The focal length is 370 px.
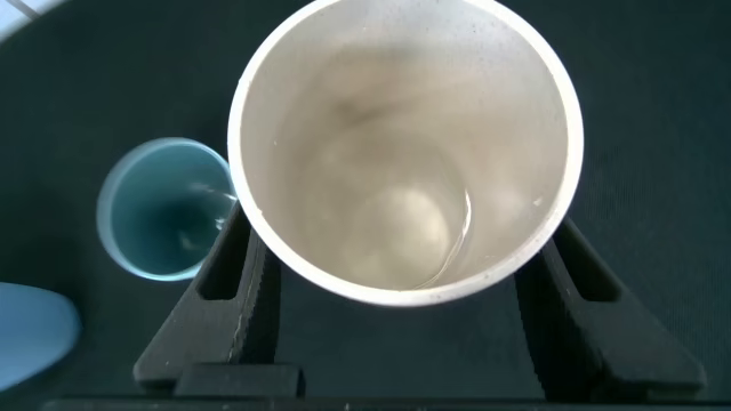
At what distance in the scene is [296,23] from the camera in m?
0.090

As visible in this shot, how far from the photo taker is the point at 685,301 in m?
0.253

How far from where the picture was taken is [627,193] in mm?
269

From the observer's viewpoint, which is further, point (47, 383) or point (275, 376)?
point (47, 383)

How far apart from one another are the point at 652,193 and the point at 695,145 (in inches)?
2.00

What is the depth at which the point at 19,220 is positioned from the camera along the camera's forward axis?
29.2 centimetres

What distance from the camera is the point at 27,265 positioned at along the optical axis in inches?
11.24

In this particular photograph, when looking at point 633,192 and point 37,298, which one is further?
point 633,192

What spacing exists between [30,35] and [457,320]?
0.428 metres

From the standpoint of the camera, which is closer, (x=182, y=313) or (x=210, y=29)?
(x=182, y=313)

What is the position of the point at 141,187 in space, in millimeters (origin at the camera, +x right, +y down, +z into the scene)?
(-118, -9, 200)

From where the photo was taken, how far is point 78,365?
26.9 cm

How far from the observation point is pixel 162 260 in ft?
0.714

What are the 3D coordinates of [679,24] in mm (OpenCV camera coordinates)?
(256, -143, 292)

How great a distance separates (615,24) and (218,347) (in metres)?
0.367

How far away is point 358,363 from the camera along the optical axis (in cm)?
25.8

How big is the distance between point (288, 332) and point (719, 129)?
1.160 feet
